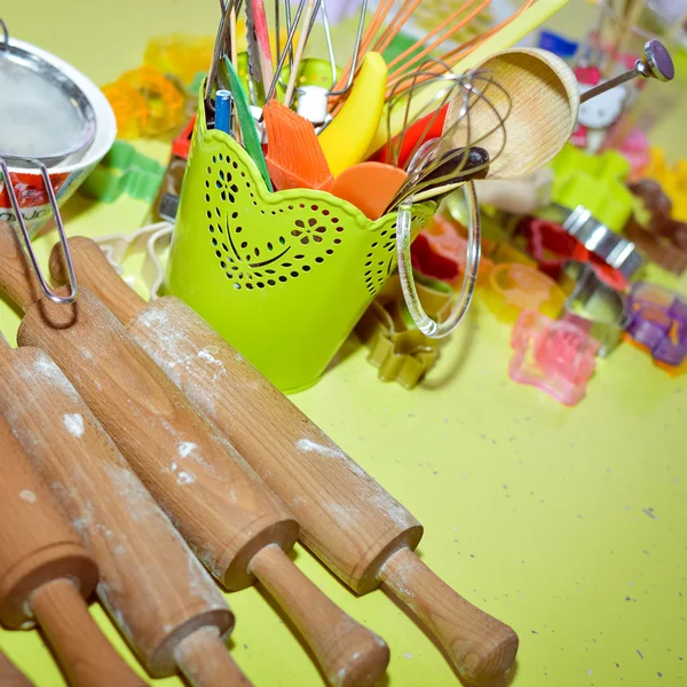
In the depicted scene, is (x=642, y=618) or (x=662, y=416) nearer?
(x=642, y=618)

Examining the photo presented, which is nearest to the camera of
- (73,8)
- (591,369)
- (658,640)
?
(658,640)

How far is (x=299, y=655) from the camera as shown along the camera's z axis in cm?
39

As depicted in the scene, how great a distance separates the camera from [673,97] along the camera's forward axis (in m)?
0.98

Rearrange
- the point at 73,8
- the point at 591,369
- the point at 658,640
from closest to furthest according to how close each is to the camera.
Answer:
1. the point at 658,640
2. the point at 591,369
3. the point at 73,8

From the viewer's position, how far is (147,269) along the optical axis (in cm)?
54

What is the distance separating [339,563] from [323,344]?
0.14 metres

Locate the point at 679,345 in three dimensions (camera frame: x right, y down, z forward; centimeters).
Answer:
(27, 0, 65)

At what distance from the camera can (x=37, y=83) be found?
0.51m

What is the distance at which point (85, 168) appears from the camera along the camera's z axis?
48 centimetres

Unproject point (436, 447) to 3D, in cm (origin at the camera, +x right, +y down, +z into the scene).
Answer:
(6, 7, 52)

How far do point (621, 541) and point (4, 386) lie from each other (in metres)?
0.37

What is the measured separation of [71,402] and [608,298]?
44 cm

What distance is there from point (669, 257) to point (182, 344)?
50cm

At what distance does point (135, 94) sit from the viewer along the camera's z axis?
624mm

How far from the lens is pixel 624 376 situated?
631mm

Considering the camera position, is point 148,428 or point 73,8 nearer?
point 148,428

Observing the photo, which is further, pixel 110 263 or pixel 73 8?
pixel 73 8

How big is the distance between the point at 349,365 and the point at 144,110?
260 mm

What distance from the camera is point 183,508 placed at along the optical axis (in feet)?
1.20

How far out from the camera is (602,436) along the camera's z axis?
1.88 feet

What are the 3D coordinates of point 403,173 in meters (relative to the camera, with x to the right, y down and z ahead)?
(0.03, -0.08, 0.40)

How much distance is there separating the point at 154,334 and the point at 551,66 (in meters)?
0.24
